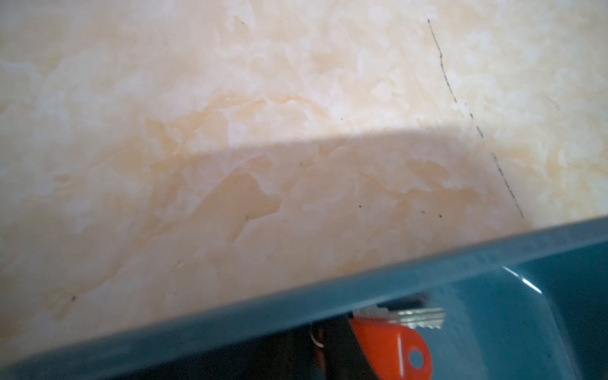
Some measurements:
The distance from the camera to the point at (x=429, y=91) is 5.8 inches.
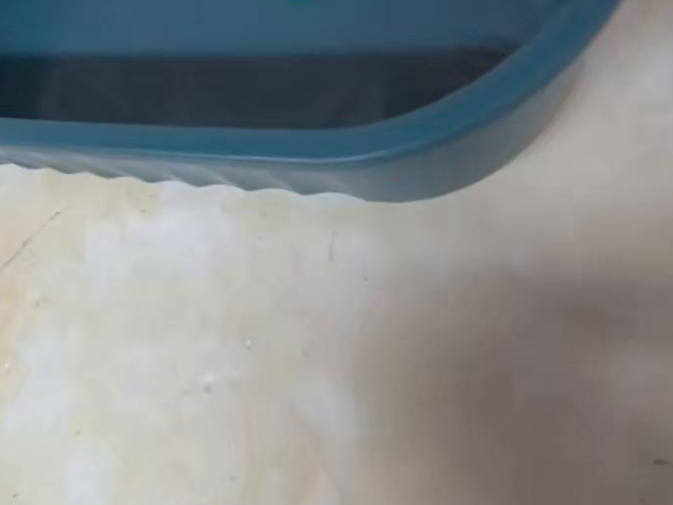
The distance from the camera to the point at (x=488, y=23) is 6.9 inches.
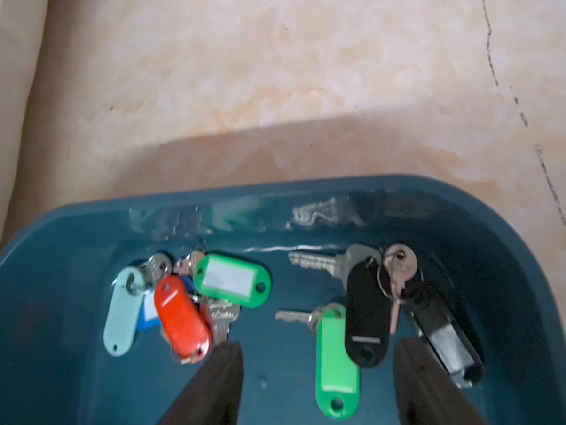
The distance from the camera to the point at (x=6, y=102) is 8.7 inches.
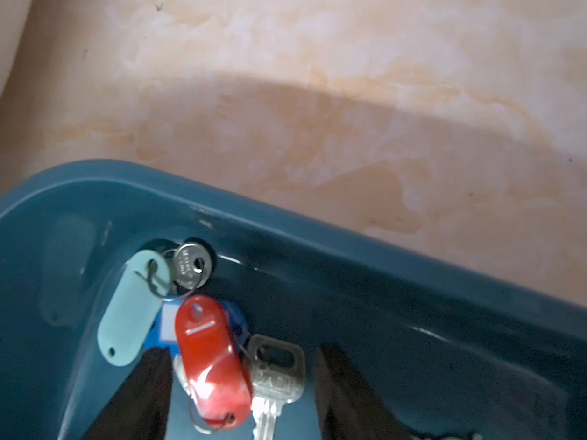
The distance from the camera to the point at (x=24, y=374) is 4.2 inches.
